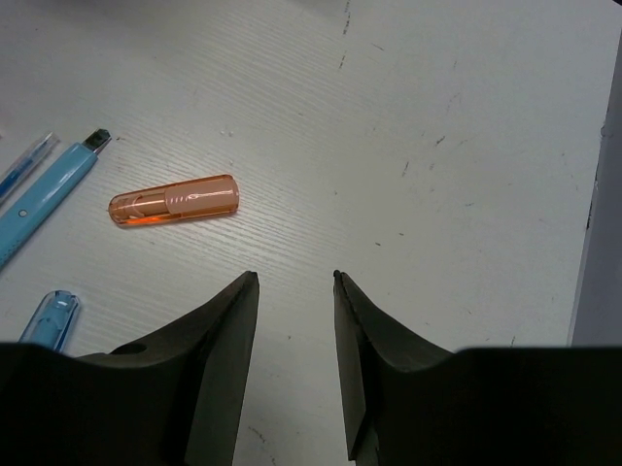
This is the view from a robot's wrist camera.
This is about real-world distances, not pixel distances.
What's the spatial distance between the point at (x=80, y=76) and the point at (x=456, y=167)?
approx. 30.0 cm

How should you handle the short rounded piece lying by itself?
Close the fingers gently across its narrow sides near the middle, since it looks smooth and could roll or slip.

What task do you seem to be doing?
Possibly picking up small items from a tabletop

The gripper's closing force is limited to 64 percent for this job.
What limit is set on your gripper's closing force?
The closing force is limited to 64 percent.

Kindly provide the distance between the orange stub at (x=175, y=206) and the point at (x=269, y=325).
approx. 10.5 cm

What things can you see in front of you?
I can see a short orange translucent piece, a light blue pen-like item, parts of two other bluish see-through items, and my black gripper fingers over a scuffed pale surface.

